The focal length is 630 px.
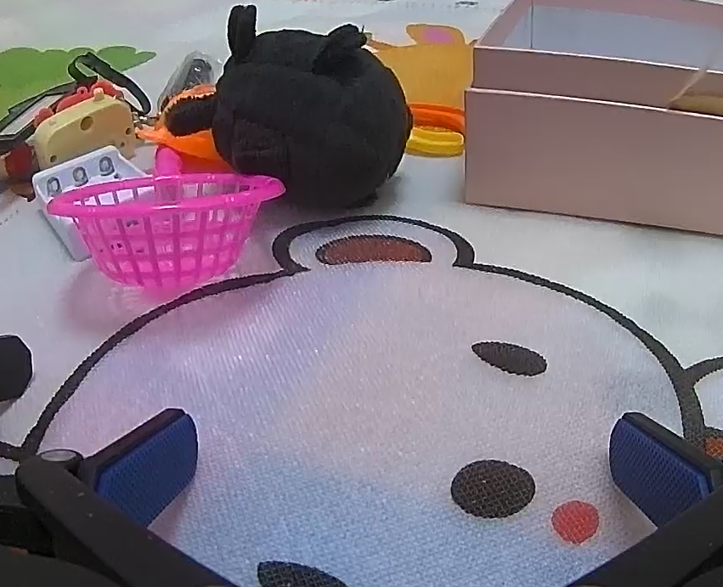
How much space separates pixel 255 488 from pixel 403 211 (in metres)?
0.144

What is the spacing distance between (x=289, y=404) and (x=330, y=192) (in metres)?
0.100

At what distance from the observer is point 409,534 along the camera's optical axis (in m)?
0.132

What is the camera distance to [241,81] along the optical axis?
0.236m

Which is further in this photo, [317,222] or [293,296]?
[317,222]

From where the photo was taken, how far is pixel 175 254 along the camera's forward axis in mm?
192

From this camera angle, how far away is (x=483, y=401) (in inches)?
6.50

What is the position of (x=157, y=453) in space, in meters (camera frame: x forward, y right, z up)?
(0.116, -0.040, -0.031)

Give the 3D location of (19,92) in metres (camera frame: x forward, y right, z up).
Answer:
(0.442, -0.280, 0.159)

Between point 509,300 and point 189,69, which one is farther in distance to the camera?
point 189,69

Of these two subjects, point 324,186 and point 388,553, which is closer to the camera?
point 388,553

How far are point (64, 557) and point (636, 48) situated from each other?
411 millimetres

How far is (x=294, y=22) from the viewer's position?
23.33 inches

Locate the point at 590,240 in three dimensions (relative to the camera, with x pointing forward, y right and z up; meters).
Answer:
(0.231, 0.087, 0.020)

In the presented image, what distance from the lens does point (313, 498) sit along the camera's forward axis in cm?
14.2

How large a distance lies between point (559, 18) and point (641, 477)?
1.129 feet

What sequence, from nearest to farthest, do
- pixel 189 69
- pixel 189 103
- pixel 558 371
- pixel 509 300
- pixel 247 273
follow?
pixel 558 371, pixel 509 300, pixel 247 273, pixel 189 103, pixel 189 69

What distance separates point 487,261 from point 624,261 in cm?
5.1

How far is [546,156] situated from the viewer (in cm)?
23.6

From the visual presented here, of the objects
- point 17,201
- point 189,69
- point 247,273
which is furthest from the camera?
point 189,69

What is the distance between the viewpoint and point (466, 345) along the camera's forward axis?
185mm

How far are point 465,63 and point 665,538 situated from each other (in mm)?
400

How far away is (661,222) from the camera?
0.764 ft
